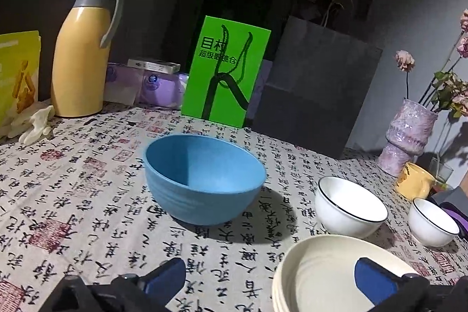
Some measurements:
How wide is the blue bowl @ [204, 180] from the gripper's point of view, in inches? 4.9in
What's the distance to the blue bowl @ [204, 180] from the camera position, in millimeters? 381mm
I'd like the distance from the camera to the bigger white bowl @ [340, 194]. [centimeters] 43.5cm
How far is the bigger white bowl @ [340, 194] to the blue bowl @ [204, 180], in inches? 8.7in
